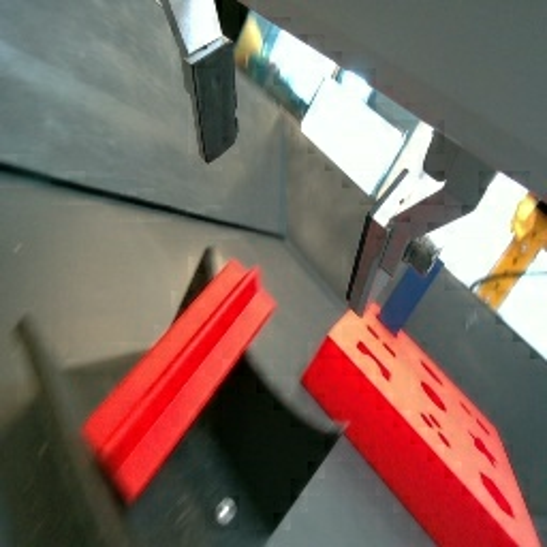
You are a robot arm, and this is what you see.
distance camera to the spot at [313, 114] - 64 inches
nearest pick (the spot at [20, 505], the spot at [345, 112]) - The spot at [20, 505]
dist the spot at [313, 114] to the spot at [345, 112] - 7 inches
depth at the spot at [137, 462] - 6 inches
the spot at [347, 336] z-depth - 14 inches
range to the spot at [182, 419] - 6 inches
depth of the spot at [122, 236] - 12 inches
